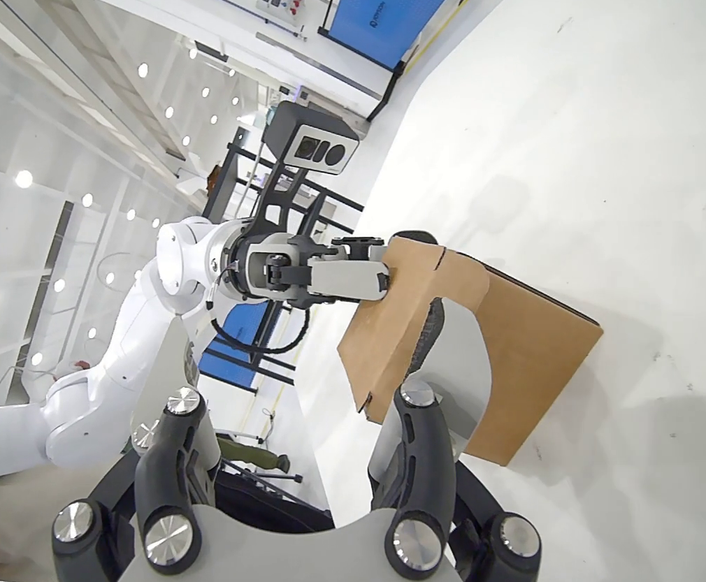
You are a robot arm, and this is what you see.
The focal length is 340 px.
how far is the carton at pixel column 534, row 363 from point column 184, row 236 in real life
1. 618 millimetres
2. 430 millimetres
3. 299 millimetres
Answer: 3. 299 millimetres
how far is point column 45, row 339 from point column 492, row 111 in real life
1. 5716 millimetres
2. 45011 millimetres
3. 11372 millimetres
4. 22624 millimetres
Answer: 1. 5716 millimetres
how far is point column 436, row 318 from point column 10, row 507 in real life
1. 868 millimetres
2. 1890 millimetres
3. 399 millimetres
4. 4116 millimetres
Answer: 1. 868 millimetres
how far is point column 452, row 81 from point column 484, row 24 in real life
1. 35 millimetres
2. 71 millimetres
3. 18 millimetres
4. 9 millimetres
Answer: 2. 71 millimetres
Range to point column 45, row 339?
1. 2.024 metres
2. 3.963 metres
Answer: 2. 3.963 metres
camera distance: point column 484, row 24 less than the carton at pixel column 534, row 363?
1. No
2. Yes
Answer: 1. No
